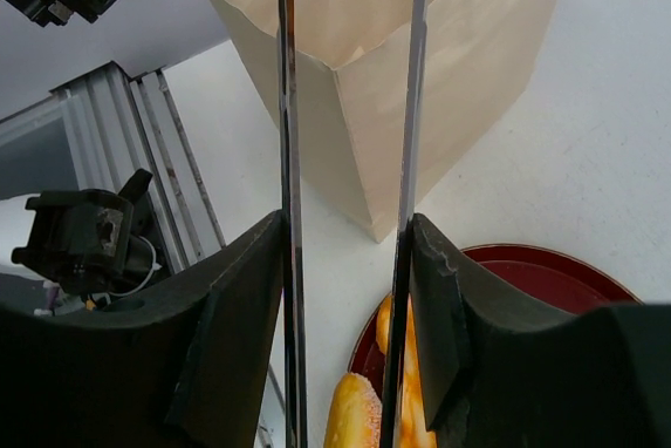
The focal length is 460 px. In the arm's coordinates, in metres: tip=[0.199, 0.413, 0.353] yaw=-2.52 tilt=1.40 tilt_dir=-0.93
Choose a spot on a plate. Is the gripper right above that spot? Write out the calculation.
Plate: pixel (557, 278)
Spot straight below the gripper: (404, 359)
Error right in the picture ≈ 0.153 m
Error up in the picture ≈ 0.071 m
Picture right, in the arm's axes = (cos(yaw), sin(yaw)) = (cos(-2.52), sin(-2.52)) = (-0.813, -0.582)
Picture up, in the arm's axes = (-sin(yaw), cos(yaw)) = (0.582, -0.813)
Move = error right × picture right + error up × picture up = 0.153 × (-0.813, -0.582) + 0.071 × (0.582, -0.813) = (-0.083, -0.147) m
Goal = tip + move = (0.199, 0.413) + (-0.083, -0.147) = (0.116, 0.266) m
Distance to move = √((-0.083)² + (-0.147)²) = 0.169 m
Lined up (within 0.02 m)? 0.169 ≥ 0.02, so no
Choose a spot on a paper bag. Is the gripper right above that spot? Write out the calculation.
Paper bag: pixel (492, 7)
Spot straight below the gripper: (404, 359)
Error right in the picture ≈ 0.077 m
Error up in the picture ≈ 0.178 m
Picture right, in the arm's axes = (cos(yaw), sin(yaw)) = (cos(-2.52), sin(-2.52)) = (-0.813, -0.582)
Picture up, in the arm's axes = (-sin(yaw), cos(yaw)) = (0.582, -0.813)
Move = error right × picture right + error up × picture up = 0.077 × (-0.813, -0.582) + 0.178 × (0.582, -0.813) = (0.041, -0.190) m
Goal = tip + move = (0.199, 0.413) + (0.041, -0.190) = (0.240, 0.223) m
Distance to move = √(0.041² + (-0.190)²) = 0.194 m
Lined up (within 0.02 m)? 0.194 ≥ 0.02, so no
